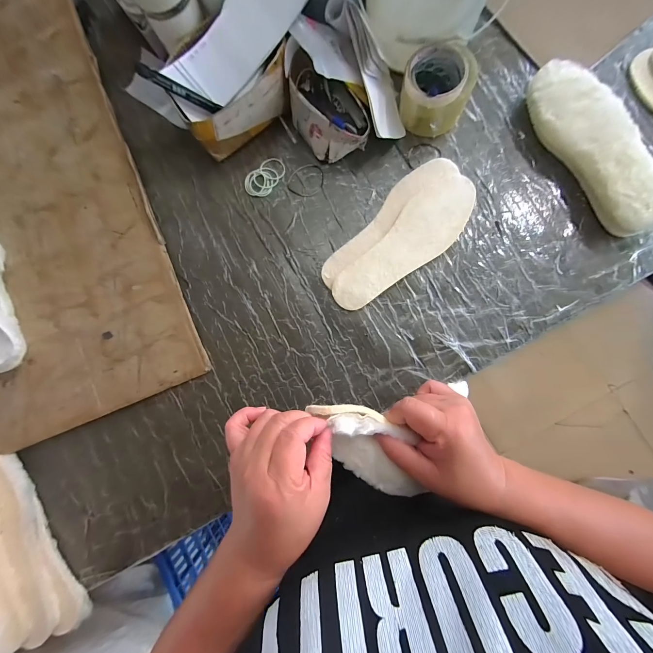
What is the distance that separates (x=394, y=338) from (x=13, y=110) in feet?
2.584

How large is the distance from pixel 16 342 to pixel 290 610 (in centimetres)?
56.0

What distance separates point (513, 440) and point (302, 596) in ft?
4.621

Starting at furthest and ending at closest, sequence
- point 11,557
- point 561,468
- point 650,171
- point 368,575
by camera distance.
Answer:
point 561,468 → point 11,557 → point 650,171 → point 368,575

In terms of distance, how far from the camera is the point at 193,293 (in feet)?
1.636

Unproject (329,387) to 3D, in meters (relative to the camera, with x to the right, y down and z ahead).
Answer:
(0.005, 0.099, 0.462)

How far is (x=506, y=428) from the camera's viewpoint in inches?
51.15

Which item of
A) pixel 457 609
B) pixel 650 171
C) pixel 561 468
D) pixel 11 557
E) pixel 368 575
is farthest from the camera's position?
pixel 561 468

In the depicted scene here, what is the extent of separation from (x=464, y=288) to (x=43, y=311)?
688 mm

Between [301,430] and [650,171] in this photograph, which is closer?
[301,430]

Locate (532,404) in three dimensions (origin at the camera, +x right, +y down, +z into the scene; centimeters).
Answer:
(88.4, 33.6, 123.5)

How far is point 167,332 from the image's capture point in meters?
0.476

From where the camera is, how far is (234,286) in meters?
0.493

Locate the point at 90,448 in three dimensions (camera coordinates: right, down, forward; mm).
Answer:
(-403, 208, 492)

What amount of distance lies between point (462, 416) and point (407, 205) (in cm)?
34.7

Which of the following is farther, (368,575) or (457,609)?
(368,575)

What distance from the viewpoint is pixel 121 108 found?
1.731 ft

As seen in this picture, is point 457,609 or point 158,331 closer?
point 457,609

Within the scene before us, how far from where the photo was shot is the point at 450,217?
0.453 metres

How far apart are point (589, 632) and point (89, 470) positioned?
2.108 ft

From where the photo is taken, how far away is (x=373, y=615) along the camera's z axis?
188 millimetres

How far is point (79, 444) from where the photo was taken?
1.618 ft

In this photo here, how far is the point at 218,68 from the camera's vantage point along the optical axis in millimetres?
434
